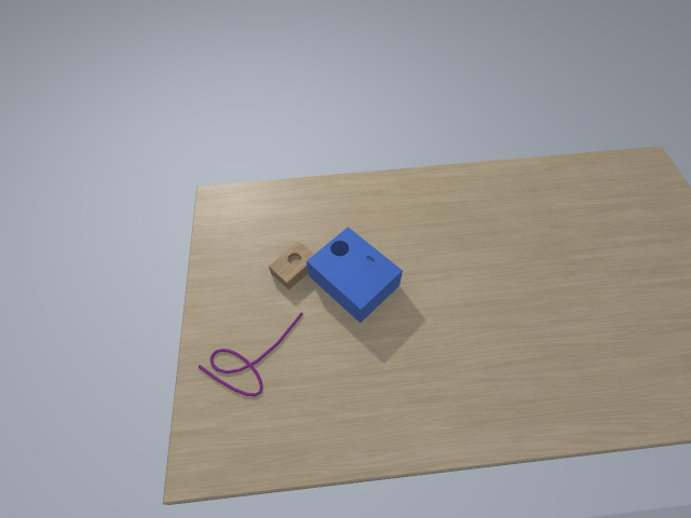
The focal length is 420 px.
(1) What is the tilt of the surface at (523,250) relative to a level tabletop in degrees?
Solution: 0
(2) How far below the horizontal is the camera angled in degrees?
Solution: 58
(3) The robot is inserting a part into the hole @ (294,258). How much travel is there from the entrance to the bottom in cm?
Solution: 0.7
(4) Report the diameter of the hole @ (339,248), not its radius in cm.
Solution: 2.8
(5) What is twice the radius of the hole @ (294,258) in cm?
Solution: 2.1
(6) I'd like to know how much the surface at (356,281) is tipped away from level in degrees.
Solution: 0
